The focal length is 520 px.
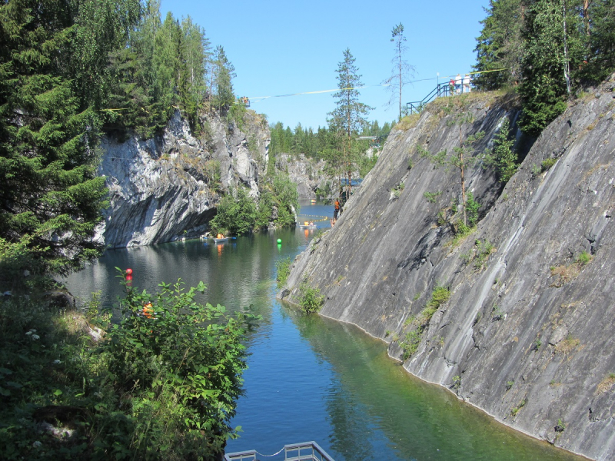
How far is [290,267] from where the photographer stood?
132 feet

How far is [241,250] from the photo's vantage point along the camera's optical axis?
61375mm

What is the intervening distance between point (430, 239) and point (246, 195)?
186ft

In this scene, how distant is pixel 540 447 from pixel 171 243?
61.9 meters

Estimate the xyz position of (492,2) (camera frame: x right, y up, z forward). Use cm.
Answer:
(1363, 1681, 3850)

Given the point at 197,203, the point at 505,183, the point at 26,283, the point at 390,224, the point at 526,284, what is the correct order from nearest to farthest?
the point at 26,283 → the point at 526,284 → the point at 505,183 → the point at 390,224 → the point at 197,203

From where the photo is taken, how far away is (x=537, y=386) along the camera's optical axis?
1415cm

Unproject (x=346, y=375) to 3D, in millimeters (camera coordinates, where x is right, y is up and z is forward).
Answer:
(1626, -6071, 21875)

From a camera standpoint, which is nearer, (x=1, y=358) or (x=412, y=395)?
(x=1, y=358)

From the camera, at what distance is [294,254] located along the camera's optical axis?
56406 millimetres

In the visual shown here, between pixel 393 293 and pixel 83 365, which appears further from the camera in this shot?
pixel 393 293

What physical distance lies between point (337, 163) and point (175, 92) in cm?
3488

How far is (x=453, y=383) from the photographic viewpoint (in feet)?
58.1

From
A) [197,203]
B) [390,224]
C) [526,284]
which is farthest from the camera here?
[197,203]

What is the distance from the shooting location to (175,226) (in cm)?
7050

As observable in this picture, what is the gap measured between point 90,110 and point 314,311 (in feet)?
57.0

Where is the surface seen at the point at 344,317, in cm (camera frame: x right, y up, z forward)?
(210, -491, 2939)

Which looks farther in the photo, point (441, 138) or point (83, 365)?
point (441, 138)

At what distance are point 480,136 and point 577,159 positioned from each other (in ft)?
24.5

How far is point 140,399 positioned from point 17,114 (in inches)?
570

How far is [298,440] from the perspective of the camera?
16203 millimetres

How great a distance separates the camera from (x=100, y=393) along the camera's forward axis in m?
7.36

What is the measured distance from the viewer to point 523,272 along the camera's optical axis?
1662 centimetres
